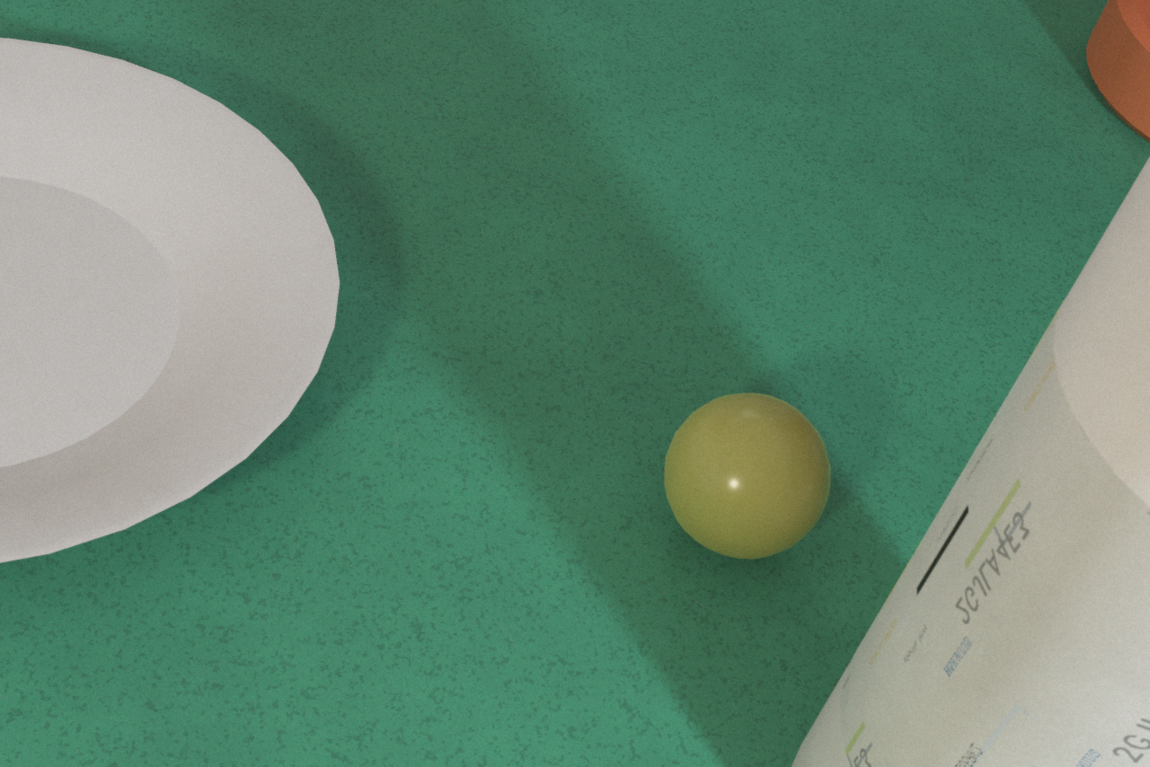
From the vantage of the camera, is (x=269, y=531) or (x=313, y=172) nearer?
(x=269, y=531)

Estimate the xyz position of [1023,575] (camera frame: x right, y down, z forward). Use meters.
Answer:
(0.075, 0.032, 0.249)

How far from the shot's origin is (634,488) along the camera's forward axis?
1.327 feet

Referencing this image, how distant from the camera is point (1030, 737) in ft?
0.86

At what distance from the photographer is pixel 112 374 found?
391 millimetres

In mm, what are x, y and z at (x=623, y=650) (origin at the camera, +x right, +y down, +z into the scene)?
(12, 66, 368)

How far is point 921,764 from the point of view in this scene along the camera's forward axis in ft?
0.94

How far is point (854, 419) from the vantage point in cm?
43.8

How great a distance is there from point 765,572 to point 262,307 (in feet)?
0.50

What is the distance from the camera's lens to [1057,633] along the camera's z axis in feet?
0.81

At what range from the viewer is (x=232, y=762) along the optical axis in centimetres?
32.9

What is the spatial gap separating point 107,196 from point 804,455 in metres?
0.22

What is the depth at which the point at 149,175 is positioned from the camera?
17.24 inches

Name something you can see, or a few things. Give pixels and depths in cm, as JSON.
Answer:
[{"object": "ball", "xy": [747, 475], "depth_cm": 36.5}]

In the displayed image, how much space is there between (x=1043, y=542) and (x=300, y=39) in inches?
13.80

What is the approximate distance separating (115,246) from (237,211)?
0.116 ft

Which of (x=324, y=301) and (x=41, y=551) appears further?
(x=324, y=301)

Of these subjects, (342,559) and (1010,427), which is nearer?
(1010,427)
